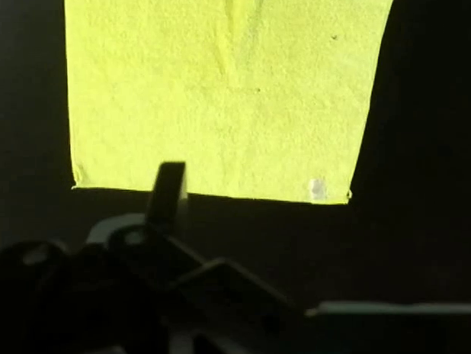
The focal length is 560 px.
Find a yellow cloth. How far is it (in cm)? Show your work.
Pixel: (221, 43)
Edges: (67, 57), (370, 97)
Size in pixels = sqrt((370 - 67)^2 + (97 - 57)^2) = 306 px
True size: about 36.4 cm
Depth = focal length * true size / size in pixels = 560 * 36.4 / 306 = 66.6 cm
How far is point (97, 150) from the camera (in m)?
0.705
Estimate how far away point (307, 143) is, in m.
0.718
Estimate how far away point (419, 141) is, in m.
0.728
